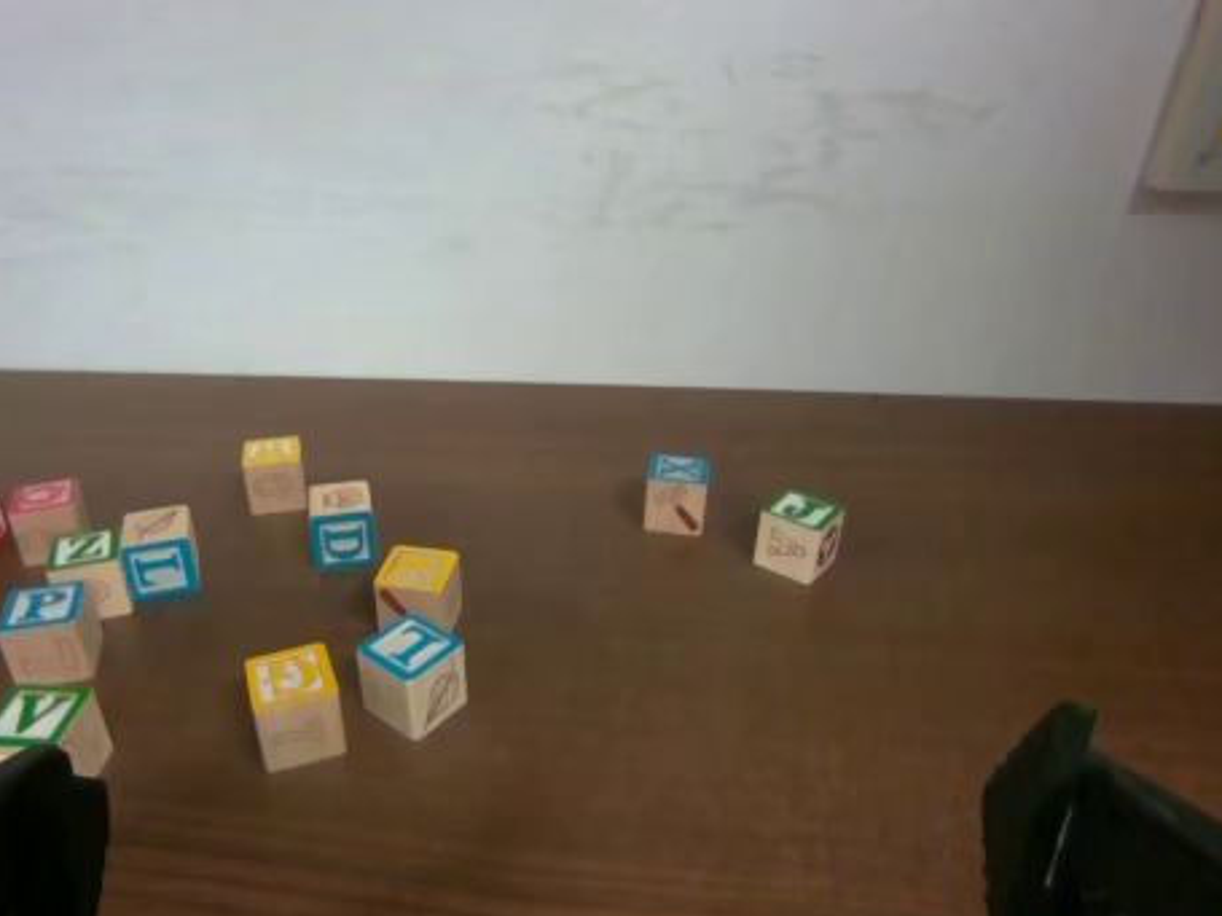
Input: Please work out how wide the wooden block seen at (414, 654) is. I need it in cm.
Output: 4.6 cm.
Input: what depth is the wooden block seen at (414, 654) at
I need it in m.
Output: 0.334 m.
